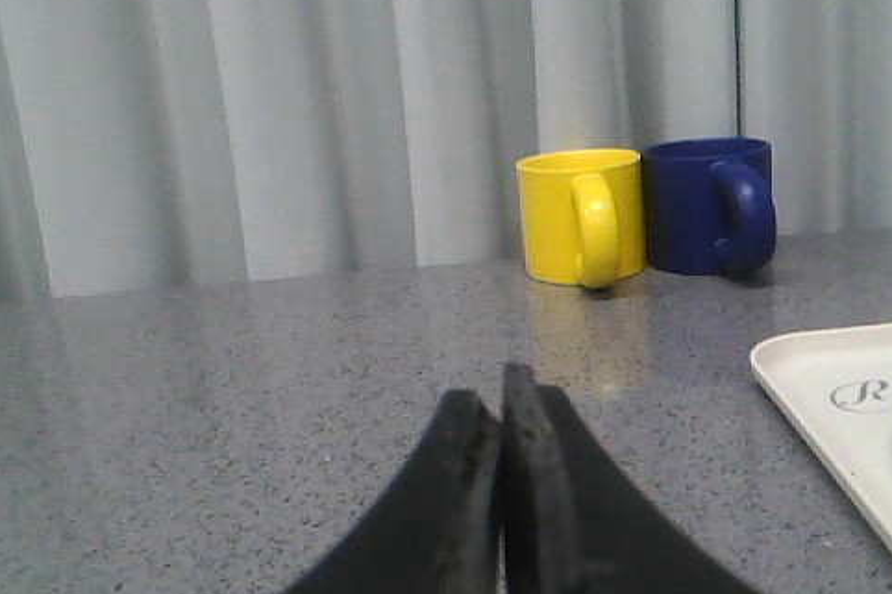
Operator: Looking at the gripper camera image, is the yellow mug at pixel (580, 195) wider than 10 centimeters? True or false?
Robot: False.
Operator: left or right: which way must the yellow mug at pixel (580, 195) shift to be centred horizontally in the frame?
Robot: left
